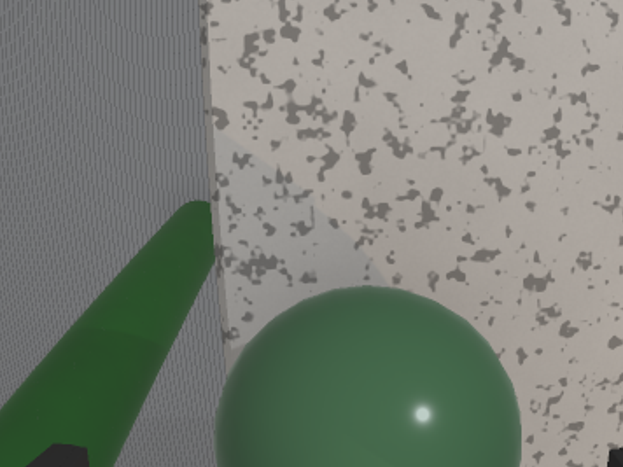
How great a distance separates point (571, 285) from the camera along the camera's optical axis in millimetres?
147

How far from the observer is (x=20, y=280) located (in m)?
1.096

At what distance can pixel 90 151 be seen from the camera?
104.3 cm

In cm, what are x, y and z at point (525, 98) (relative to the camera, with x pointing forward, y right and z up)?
(13.7, 4.4, 2.8)

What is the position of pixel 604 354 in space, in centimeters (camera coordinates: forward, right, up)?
(15.1, 6.8, -2.8)

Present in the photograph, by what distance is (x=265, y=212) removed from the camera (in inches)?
5.66

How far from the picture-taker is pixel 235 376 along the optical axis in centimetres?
11.6

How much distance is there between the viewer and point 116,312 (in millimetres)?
588

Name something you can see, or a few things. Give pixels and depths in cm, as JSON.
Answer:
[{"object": "ball", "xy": [368, 438], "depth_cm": 9.7}]

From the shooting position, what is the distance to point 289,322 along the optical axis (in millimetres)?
115

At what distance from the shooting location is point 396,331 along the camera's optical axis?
10.8 centimetres
